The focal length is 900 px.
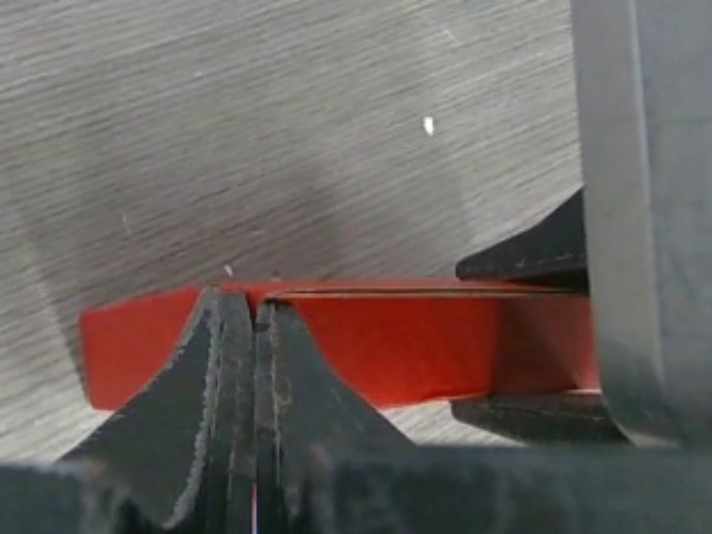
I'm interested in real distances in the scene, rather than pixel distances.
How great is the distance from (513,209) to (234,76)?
0.107 meters

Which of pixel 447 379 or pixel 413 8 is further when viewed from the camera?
pixel 413 8

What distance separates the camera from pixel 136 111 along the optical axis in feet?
0.749

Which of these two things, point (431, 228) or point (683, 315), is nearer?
point (683, 315)

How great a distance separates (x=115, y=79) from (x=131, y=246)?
43 mm

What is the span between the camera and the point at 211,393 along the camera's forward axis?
0.320 feet

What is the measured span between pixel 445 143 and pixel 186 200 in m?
0.089

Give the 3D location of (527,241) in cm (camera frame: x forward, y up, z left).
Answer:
(18.0, 0.5, -3.3)

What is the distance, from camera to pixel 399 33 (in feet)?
0.894

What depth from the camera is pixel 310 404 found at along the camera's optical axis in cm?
9.6

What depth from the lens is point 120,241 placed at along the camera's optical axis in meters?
0.228

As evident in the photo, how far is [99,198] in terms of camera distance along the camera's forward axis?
224 mm

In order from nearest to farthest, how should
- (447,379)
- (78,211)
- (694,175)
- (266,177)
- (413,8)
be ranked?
1. (694,175)
2. (447,379)
3. (78,211)
4. (266,177)
5. (413,8)

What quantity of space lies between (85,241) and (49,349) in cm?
2.8

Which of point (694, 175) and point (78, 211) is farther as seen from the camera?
point (78, 211)

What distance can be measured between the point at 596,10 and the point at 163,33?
187 millimetres

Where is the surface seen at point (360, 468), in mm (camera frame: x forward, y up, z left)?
(35, -8, 0)

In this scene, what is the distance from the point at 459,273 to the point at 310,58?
86 millimetres

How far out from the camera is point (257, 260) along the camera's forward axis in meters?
0.250

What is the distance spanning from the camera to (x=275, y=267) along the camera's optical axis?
0.253 meters

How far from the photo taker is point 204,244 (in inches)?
9.47

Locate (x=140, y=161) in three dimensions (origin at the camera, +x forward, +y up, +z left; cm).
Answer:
(23.0, 2.8, 5.6)

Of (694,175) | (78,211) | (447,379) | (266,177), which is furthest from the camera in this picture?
(266,177)
